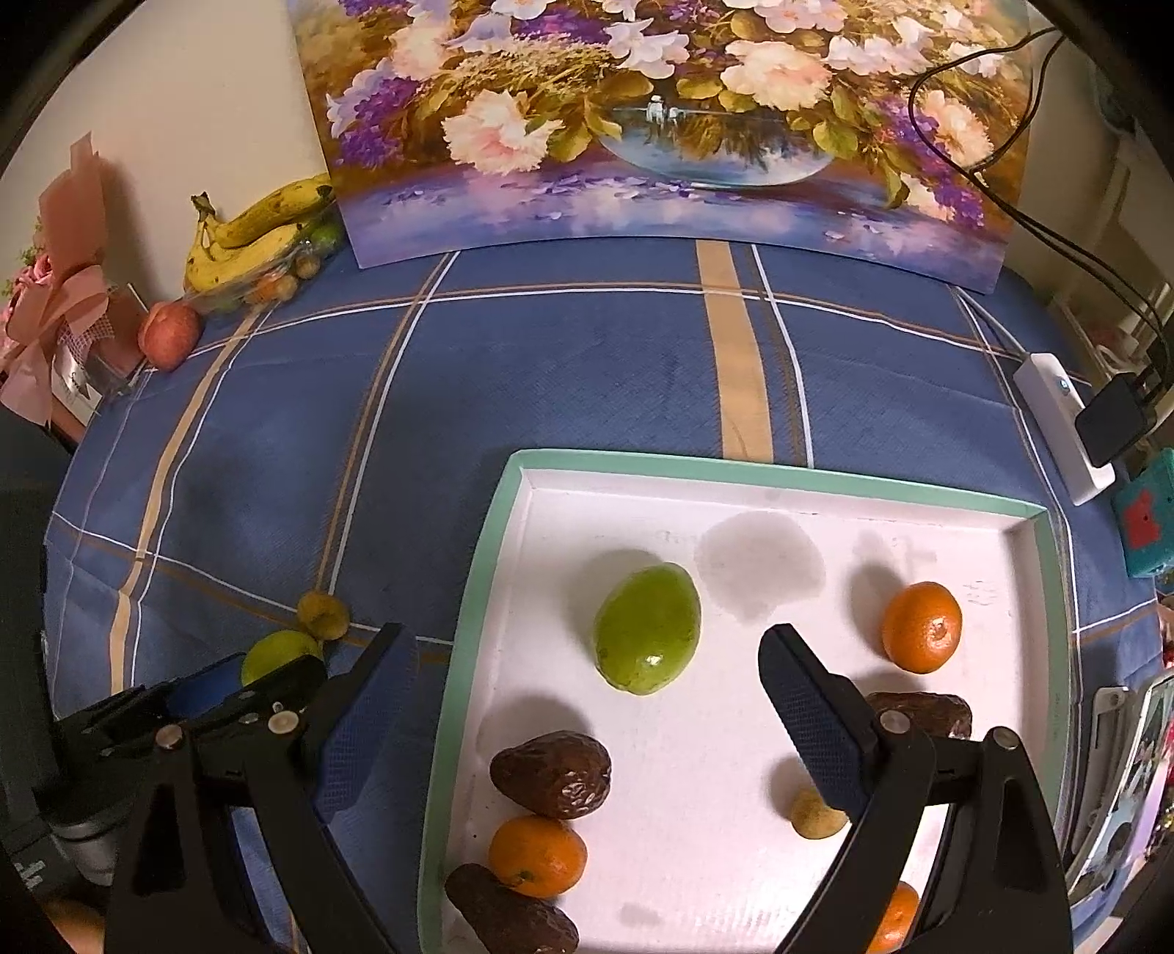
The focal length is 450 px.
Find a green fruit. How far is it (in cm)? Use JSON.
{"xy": [650, 621], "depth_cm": 15.0}
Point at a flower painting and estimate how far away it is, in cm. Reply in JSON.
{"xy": [438, 137], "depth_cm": 23.9}
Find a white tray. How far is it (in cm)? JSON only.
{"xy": [695, 856], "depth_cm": 13.6}
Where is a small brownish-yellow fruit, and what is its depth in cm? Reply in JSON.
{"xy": [323, 614], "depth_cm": 17.9}
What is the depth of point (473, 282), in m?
0.293
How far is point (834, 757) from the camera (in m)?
0.066
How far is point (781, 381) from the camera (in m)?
0.221
